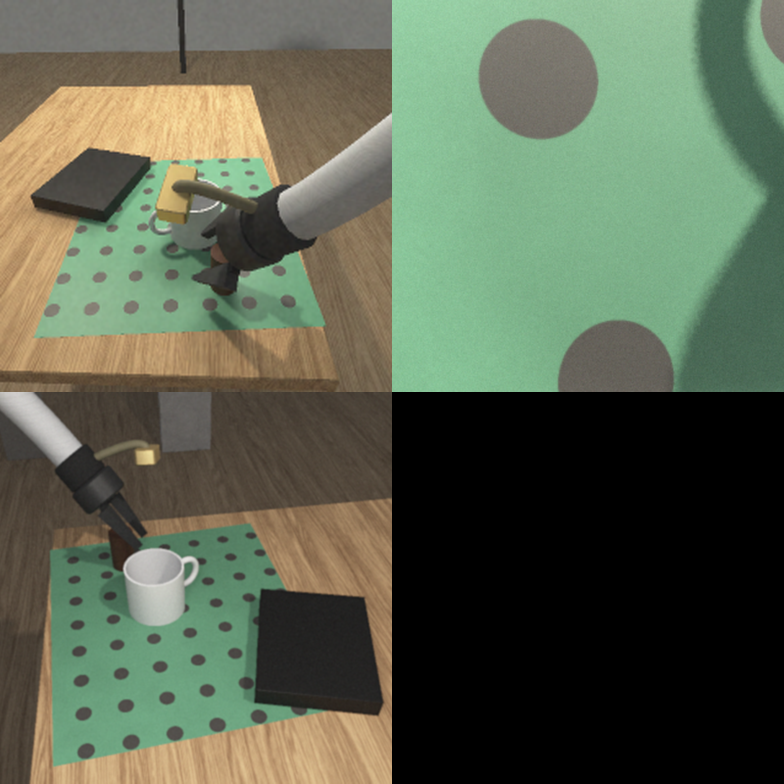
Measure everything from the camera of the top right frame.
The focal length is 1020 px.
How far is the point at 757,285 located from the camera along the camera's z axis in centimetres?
19.2

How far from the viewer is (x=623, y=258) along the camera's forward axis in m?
0.19

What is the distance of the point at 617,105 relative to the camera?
18.7cm

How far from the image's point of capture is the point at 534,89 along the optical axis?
0.18 metres

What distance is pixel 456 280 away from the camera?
0.585ft

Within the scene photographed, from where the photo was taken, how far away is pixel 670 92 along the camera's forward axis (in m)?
0.19

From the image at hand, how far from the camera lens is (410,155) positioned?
0.583 ft

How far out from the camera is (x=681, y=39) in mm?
191

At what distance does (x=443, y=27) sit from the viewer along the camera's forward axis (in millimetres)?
180
